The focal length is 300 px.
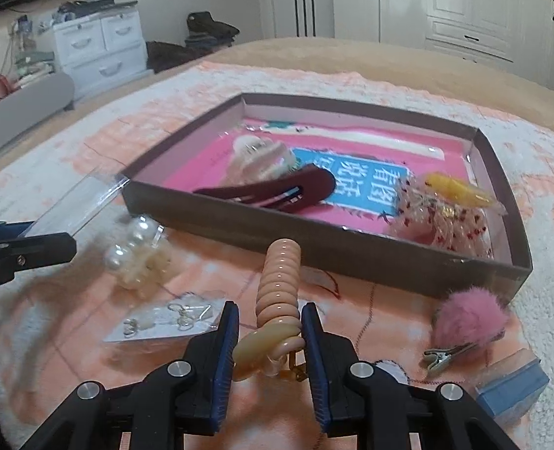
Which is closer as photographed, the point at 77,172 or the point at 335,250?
the point at 335,250

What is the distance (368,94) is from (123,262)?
45.2 centimetres

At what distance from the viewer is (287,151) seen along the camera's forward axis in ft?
0.852

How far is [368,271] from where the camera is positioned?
0.169 metres

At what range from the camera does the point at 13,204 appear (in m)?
0.268

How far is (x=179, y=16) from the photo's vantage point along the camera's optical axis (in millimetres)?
1888

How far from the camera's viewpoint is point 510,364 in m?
0.115

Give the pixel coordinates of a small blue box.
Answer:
(513, 386)

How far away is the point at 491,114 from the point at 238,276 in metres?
0.546

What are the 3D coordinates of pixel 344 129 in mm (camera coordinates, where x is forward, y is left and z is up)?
(339, -80, 113)

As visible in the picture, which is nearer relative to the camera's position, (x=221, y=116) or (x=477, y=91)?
(x=221, y=116)

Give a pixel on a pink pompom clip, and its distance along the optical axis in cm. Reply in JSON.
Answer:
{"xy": [469, 315], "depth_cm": 11.7}

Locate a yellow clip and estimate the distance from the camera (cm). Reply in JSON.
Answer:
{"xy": [459, 190], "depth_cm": 18.6}

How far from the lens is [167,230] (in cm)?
21.8

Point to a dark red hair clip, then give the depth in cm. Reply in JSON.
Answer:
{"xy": [273, 195], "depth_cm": 21.0}

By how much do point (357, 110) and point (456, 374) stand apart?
296mm

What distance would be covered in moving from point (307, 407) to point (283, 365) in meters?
0.033

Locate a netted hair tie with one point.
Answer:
[445,219]

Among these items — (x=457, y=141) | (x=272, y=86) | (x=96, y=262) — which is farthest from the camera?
(x=272, y=86)

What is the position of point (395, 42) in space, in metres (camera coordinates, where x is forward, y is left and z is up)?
(2.048, -0.993, 1.537)

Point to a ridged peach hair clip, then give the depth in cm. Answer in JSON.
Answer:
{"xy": [280, 278], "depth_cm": 12.8}

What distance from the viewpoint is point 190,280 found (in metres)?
0.179

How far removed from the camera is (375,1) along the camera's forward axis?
6.216 ft
